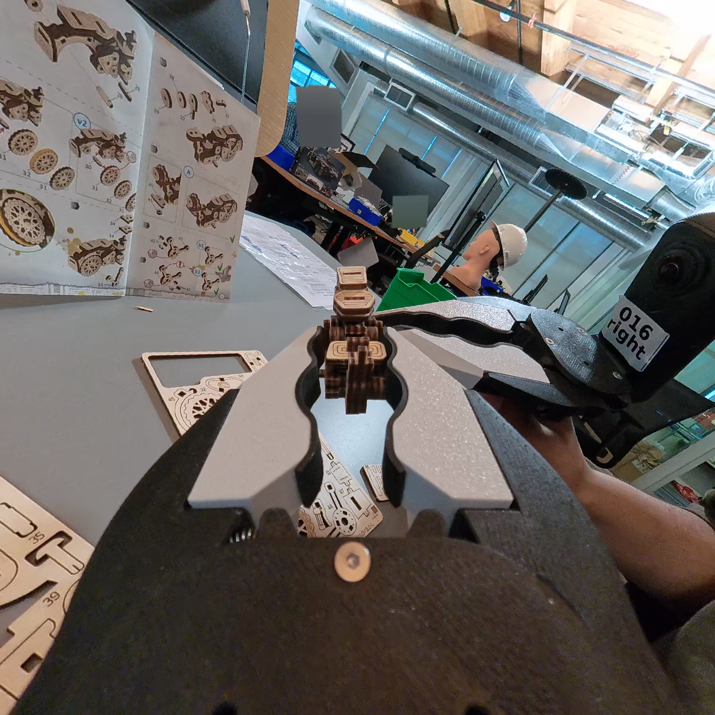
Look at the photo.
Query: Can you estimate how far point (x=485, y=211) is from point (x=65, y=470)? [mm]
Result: Straight line: 1447 millimetres.
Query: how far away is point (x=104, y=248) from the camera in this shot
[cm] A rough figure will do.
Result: Looks like 20 centimetres.
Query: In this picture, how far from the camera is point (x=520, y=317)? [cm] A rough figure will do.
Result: That's 20 centimetres.
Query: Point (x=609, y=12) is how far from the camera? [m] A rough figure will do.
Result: Depth: 2.79 metres.
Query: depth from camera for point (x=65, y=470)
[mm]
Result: Point (x=65, y=470) sits about 125 millimetres away.
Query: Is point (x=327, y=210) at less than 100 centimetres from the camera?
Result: no
